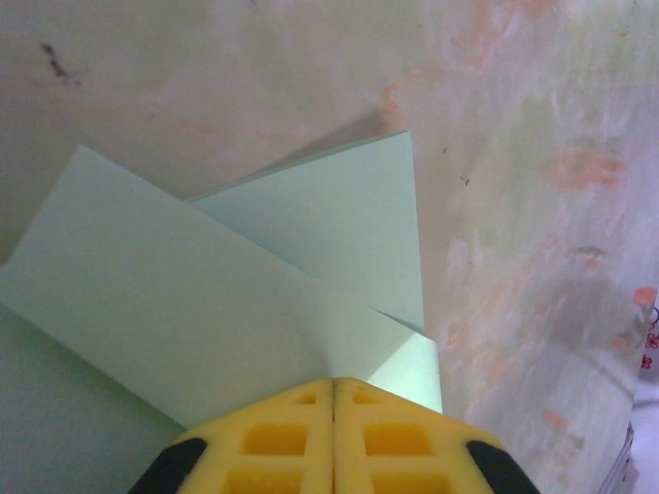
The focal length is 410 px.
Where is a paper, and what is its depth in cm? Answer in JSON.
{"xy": [177, 306], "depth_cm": 6.5}
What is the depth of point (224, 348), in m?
0.07
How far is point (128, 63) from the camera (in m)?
0.06
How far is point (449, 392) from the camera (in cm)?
14.2
